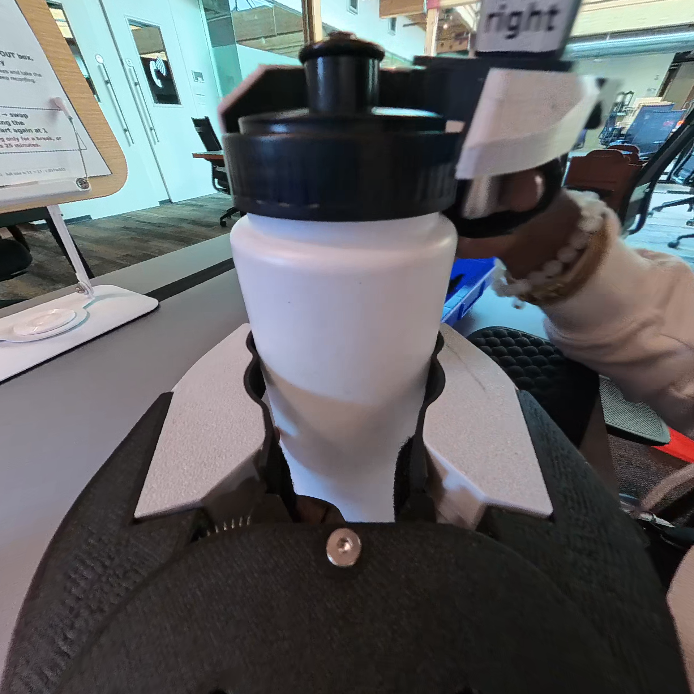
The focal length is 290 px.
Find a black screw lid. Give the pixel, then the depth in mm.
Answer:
(339,176), 59 mm

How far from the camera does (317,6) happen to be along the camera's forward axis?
3.46 meters

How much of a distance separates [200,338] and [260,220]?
338mm

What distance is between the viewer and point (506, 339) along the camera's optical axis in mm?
318

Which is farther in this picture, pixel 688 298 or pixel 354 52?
pixel 688 298

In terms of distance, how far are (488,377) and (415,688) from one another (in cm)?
7.5

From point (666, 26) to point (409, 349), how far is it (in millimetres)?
7643

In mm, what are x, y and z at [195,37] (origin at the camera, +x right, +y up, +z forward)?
(-2161, 4402, 4140)

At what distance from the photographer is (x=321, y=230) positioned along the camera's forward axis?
0.217 ft

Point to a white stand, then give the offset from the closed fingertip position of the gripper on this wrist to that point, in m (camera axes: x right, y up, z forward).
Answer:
[48, 308], offset (-0.435, 0.047, 0.282)

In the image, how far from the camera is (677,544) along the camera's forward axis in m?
0.20

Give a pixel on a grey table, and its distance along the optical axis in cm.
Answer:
(94, 394), 28.9 cm

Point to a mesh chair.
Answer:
[630,412]

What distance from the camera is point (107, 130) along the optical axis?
1.237ft

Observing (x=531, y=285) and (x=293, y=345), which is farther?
(x=531, y=285)

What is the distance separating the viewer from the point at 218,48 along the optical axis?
169.22 inches

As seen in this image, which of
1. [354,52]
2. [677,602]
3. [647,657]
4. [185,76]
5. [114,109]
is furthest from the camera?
[185,76]

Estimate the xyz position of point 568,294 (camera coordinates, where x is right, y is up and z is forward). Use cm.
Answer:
(13.8, 3.3, 18.1)

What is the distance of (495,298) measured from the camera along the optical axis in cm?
43.1

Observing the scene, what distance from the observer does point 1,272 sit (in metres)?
1.35

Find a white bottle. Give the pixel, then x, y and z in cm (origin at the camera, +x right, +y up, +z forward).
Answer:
(343,311), at (-0.1, 0.9, 7.4)

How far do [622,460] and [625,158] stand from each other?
1.50 meters
